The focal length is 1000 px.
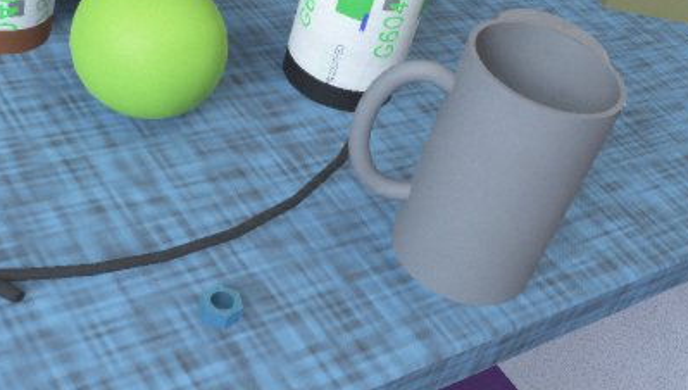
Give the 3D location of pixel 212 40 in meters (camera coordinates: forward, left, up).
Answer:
(0.484, 0.063, 0.075)

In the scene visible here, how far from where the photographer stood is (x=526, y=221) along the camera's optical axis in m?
0.440

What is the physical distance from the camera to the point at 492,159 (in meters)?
0.422

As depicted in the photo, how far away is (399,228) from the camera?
48.3 centimetres

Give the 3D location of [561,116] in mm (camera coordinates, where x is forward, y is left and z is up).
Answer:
(402, -89, 32)

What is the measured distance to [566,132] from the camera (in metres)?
0.407

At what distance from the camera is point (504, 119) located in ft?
1.346

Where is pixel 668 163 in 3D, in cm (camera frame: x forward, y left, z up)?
(62.0, -20.5, 2.0)

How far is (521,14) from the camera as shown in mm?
641

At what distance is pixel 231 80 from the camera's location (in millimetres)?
560

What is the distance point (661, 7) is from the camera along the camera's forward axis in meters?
0.776

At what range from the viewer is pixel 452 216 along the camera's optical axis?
447mm
